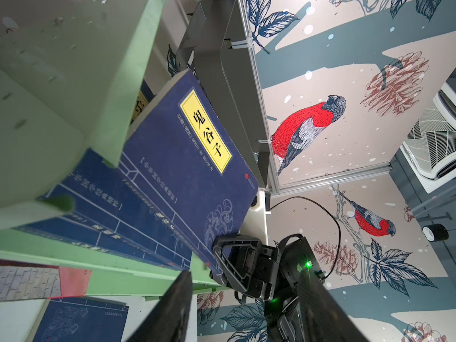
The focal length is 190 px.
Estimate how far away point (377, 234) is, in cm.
78.1
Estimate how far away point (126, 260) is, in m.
0.17
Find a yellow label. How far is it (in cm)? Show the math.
Location: (216, 148)
Opposite edges: (186, 97), (226, 166)
Span in the image = sqrt((226 - 186)**2 + (166 - 97)**2) = 80 px
True span ~ 8.0 cm
Distance from the camera = focal length * true span / span in the image = 190 * 8.0 / 80 = 19.0 cm
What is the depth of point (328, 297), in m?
0.07
